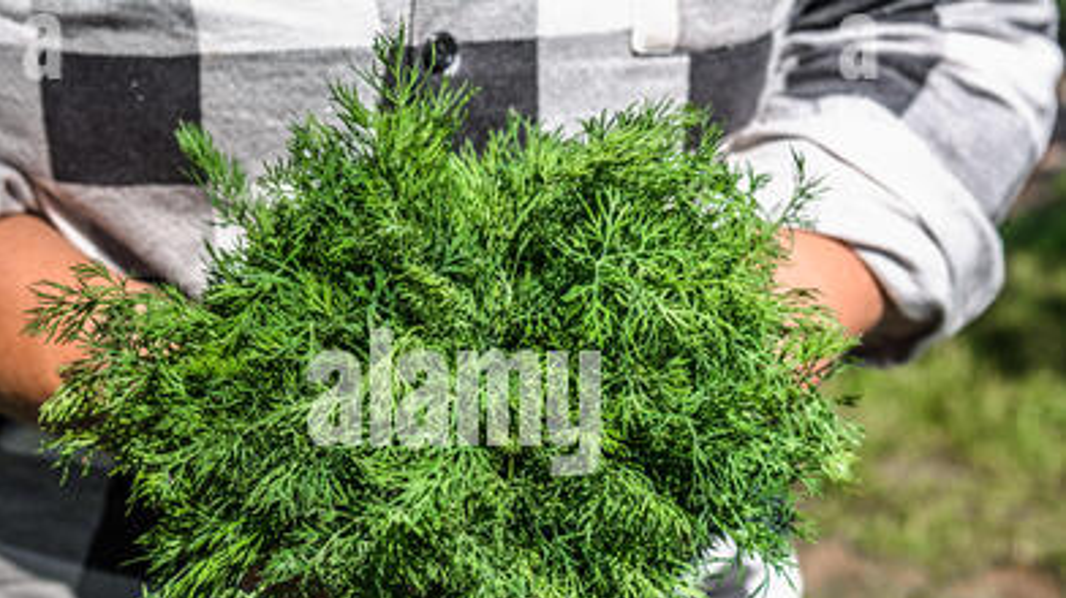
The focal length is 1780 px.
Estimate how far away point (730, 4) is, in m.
0.783
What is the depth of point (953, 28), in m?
0.866
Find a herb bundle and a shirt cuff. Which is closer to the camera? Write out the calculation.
Herb bundle: pixel (455, 512), depth ≈ 66.0 cm
Shirt cuff: pixel (882, 213), depth ≈ 82.9 cm
Comparison: 66.0 < 82.9
Closer: herb bundle
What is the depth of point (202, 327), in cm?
67.9
